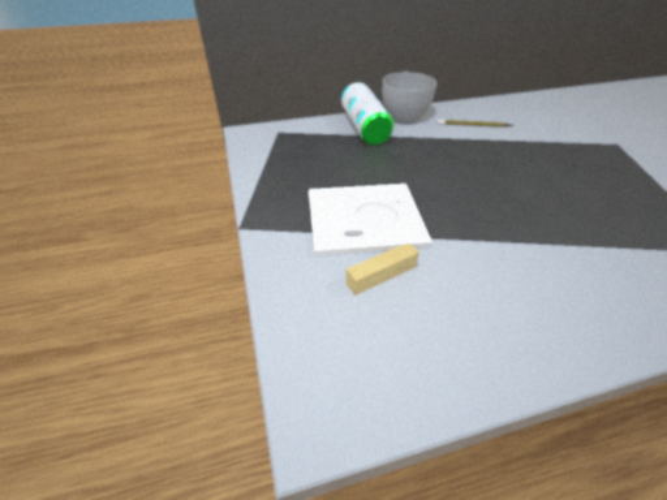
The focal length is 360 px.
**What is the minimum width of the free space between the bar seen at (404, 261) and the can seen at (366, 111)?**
0.25 m

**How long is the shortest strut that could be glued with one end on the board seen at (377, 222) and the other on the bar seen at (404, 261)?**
0.01 m

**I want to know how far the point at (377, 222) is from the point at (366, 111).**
0.21 m

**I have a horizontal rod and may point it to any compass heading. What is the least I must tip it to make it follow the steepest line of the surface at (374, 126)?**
89°

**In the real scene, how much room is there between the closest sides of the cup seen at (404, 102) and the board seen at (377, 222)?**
0.19 m

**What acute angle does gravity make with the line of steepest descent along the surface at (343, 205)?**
90°

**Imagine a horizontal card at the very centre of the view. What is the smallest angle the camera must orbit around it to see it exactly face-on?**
47°

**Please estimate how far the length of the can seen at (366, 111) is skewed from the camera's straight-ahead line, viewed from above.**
12°

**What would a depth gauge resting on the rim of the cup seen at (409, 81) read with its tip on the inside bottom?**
0.06 m

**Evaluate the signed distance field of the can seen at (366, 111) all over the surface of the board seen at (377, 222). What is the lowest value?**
0.12 m

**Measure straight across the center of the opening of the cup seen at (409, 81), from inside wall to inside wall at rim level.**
0.09 m

